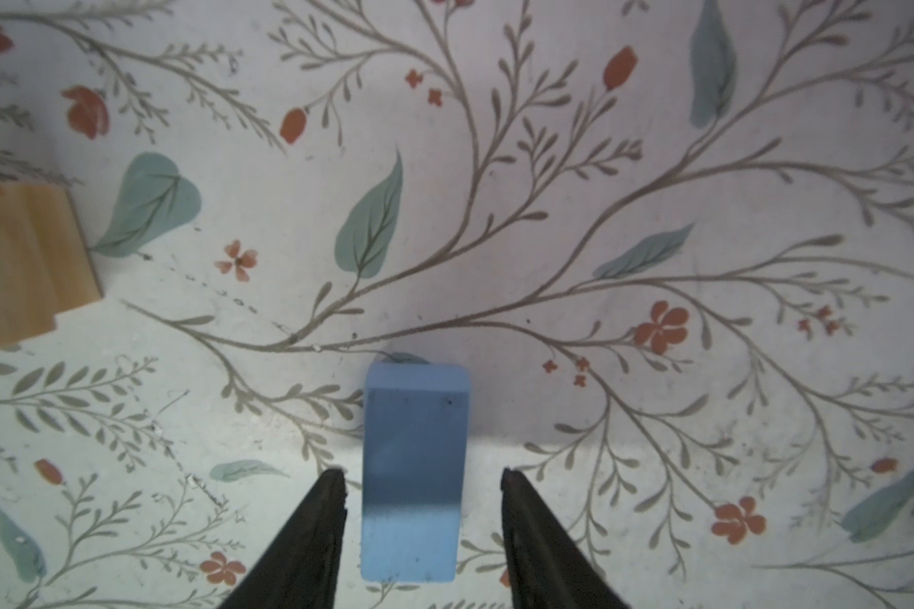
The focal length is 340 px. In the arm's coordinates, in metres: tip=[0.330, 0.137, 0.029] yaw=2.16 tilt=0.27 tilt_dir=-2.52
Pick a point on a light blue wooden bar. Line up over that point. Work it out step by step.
Light blue wooden bar: at (413, 475)
Spot straight below the gripper: (419, 491)
Gap right in the picture ≈ -0.002 m
Gap up in the picture ≈ 0.012 m
Picture right, in the arm's axes = (cos(yaw), sin(yaw)) = (cos(2.16), sin(2.16)) = (-0.556, 0.831)
Picture up, in the arm's axes = (-sin(yaw), cos(yaw)) = (-0.831, -0.556)
Move = gap right · picture right + gap up · picture up = -0.002 · (-0.556, 0.831) + 0.012 · (-0.831, -0.556) = (-0.009, -0.008) m
New position = tip + move = (0.330, 0.137) + (-0.009, -0.008) = (0.321, 0.129) m
Distance to move = √((-0.009)² + (-0.008)²) = 0.012 m
Lined up to begin with (within 0.02 m)? 0.012 < 0.02, so yes
